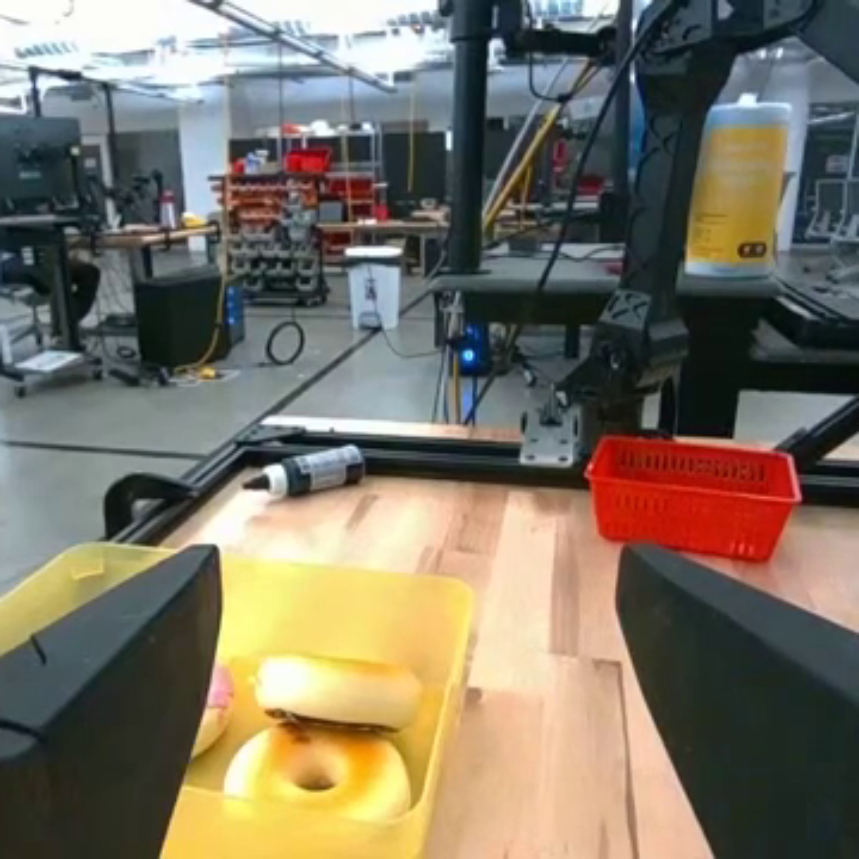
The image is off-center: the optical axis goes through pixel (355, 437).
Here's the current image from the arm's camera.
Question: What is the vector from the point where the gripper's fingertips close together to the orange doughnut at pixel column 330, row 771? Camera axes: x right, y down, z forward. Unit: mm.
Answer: (-21, 131, 235)

